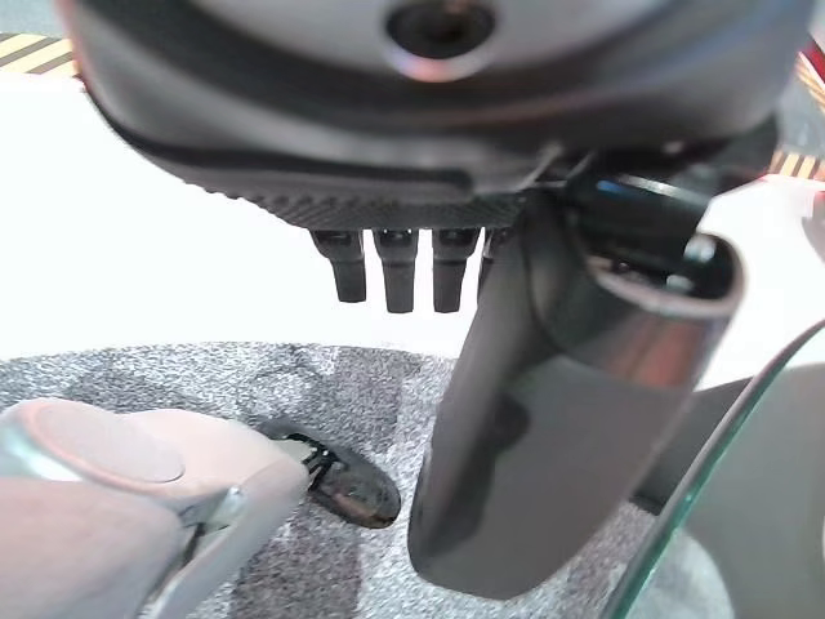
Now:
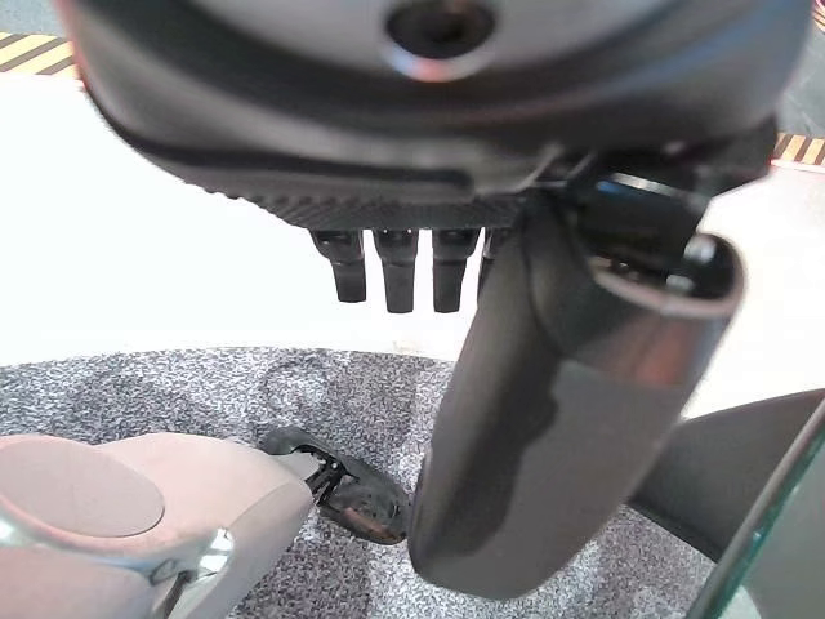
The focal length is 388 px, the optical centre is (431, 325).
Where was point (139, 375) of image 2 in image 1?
[131, 369]
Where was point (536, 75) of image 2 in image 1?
on the gripper
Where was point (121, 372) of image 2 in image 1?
[113, 365]
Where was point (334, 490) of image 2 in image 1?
[325, 476]
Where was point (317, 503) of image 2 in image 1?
[310, 487]
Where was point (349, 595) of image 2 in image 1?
[341, 577]
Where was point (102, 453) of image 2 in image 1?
[122, 419]
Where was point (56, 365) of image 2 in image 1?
[47, 359]
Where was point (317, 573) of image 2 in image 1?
[309, 557]
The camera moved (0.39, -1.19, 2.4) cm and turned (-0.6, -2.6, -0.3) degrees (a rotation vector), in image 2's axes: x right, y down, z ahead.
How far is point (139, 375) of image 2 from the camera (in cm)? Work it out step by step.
Same point in image 1: (131, 369)
Lens distortion: small
With the camera's turn undone = (131, 369) rotated by (0.6, 2.6, 0.3) degrees = (158, 362)
Parallax in x = 158 - 139 = 19 px
Pixels from centre = 158 - 431 = -273 px
Depth = (focal length * move right - pixels from centre * move ahead) / parallax = (388 * 0.39 - (-273) * 2.4) / 19 = (151.32 - (-655.2)) / 19 = 806.52 / 19 = 42.4 cm
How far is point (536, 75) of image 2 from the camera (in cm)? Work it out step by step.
Same point in image 1: it moves with the camera, so can't triangulate
Depth by eye ≈ 4.4 cm
